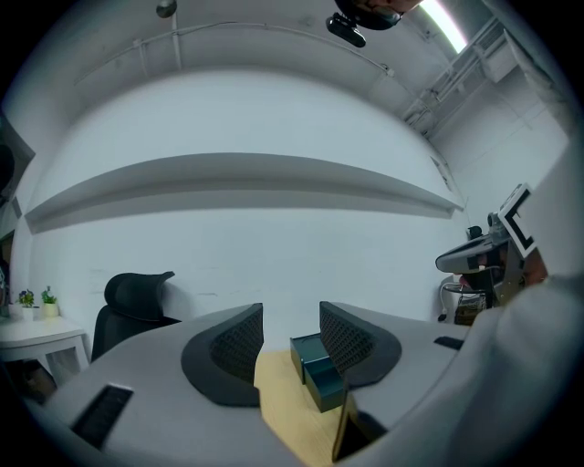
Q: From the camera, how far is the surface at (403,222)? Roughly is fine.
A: 33 in
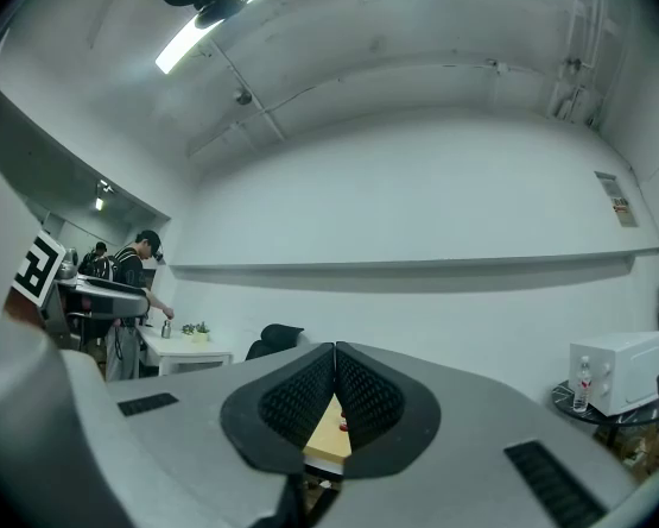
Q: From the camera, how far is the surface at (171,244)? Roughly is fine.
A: 84 in
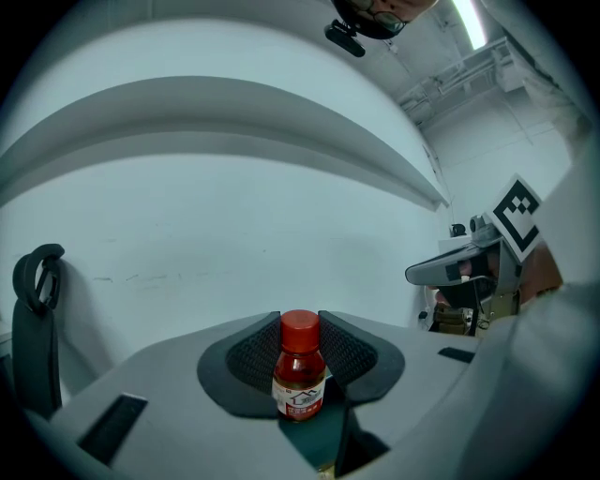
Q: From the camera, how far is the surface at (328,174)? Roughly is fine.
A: 22 in
